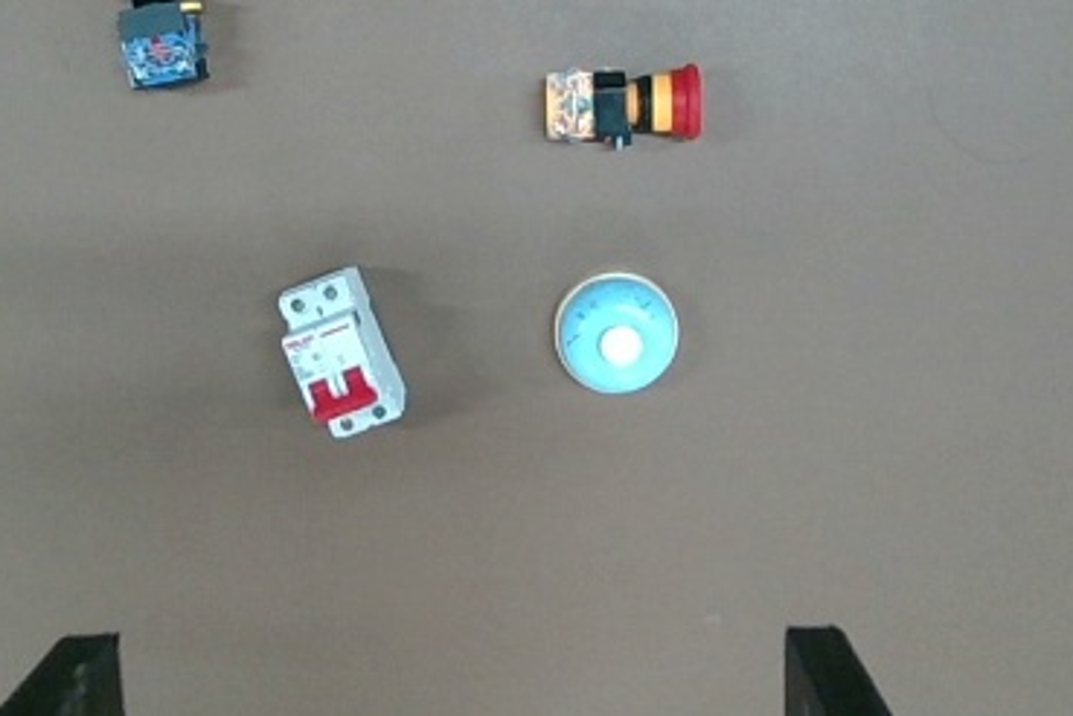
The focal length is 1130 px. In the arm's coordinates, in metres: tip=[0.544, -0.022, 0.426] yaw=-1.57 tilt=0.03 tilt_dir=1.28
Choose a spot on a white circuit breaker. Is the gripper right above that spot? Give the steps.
White circuit breaker: at (335, 350)
Spot straight below the gripper: (523, 266)
Error right in the image ≈ -0.088 m
Error up in the image ≈ -0.031 m
Image right, in the arm's axes = (cos(yaw), sin(yaw)) = (cos(-1.57), sin(-1.57)) = (0.001, -1.000)
Image up, in the arm's axes = (-sin(yaw), cos(yaw)) = (1.000, 0.001)
Move = error right * image right + error up * image up = -0.088 * (0.001, -1.000) + (-0.031) * (1.000, 0.001) = (-0.031, 0.088) m
Goal = tip + move = (0.544, -0.022) + (-0.031, 0.088) = (0.513, 0.066) m
Distance to move = sqrt((-0.031)^2 + 0.088^2) = 0.093 m
Lined up (within 0.02 m)? 0.093 >= 0.02, so no
